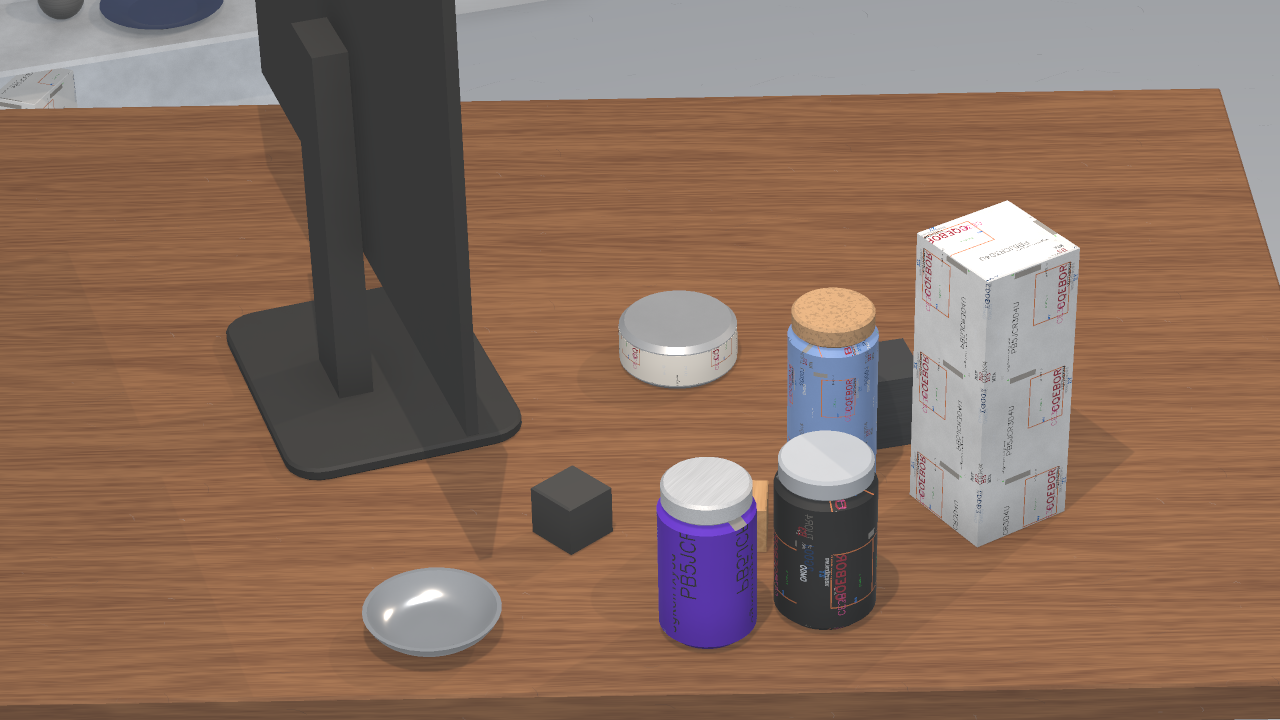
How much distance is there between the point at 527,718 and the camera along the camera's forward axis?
2.124m

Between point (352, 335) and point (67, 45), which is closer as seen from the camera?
point (352, 335)

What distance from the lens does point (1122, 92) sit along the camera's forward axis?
2767mm

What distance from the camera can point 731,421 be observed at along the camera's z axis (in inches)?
93.27

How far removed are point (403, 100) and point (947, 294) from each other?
0.370 m

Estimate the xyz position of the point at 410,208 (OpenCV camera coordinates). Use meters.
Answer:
(-0.147, -0.097, 2.167)

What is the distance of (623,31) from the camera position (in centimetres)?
458.3

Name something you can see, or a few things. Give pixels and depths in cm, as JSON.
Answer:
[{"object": "can", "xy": [678, 339], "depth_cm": 239.6}, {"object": "jar", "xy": [707, 553], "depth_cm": 210.2}]

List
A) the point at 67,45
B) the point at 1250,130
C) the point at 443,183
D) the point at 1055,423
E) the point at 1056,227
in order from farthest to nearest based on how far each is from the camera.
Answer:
the point at 1250,130, the point at 67,45, the point at 1056,227, the point at 1055,423, the point at 443,183

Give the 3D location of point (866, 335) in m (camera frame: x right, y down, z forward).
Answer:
(0.149, -0.016, 2.216)

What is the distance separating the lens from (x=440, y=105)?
2032 mm

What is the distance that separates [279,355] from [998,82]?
216.2cm

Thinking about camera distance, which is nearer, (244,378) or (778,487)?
(778,487)

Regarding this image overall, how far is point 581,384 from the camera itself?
241.3 cm

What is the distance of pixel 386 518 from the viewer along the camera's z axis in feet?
7.474

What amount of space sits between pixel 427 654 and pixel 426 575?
0.270 ft

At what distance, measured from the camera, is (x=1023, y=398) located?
2.193 metres

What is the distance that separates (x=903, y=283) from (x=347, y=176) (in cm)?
46.0
